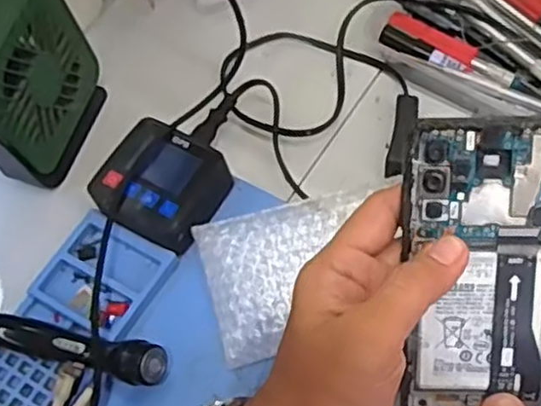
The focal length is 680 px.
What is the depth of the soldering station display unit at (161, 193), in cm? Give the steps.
Edge pixels: (113, 151), (212, 218)
Real size ≈ 7.8 cm
Size in pixels = √((212 - 113)² + (218 - 151)²) = 120 px
Depth = focal length · real size / size in pixels = 680 · 7.8 / 120 = 44.2 cm
